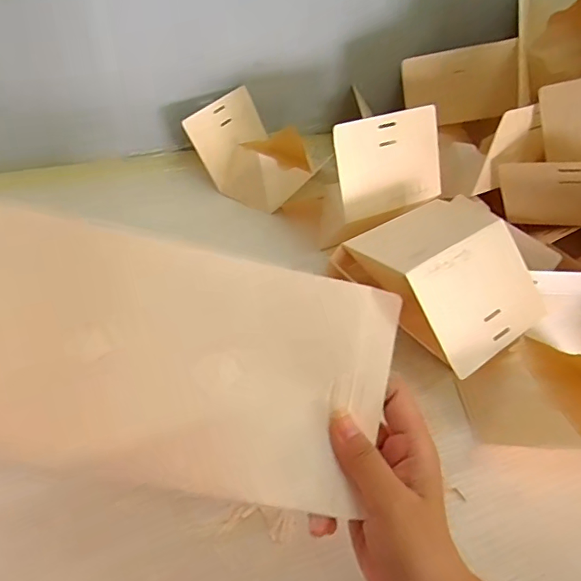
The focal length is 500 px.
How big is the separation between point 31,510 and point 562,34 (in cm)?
67.9

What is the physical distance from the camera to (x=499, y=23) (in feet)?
2.24

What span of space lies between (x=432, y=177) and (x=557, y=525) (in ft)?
1.11

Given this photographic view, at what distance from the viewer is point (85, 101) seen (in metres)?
0.64

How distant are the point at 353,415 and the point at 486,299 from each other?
0.642ft

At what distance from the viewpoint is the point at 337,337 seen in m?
0.29

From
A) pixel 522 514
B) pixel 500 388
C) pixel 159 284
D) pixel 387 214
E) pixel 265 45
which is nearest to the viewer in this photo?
pixel 159 284

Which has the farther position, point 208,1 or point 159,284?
point 208,1

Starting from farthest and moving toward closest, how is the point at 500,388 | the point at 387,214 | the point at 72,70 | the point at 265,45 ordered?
the point at 265,45, the point at 72,70, the point at 387,214, the point at 500,388

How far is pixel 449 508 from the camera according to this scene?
0.37 m

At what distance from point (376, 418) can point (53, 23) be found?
58.0 cm

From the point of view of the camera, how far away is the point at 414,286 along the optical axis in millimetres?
385

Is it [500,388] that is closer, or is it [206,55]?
[500,388]

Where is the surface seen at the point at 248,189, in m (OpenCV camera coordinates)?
(-0.050, -0.121, 0.598)

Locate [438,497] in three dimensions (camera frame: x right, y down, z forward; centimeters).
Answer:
(7.8, 11.0, 26.6)

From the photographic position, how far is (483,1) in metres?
0.68

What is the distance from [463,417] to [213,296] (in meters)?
0.26

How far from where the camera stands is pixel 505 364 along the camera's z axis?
0.41 meters

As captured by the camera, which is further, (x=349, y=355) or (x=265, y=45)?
(x=265, y=45)

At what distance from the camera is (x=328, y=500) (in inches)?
10.78

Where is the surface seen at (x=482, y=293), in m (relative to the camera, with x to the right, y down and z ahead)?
(0.160, 0.002, 0.419)

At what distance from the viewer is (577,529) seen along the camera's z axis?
356mm

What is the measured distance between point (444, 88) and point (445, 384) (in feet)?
1.18
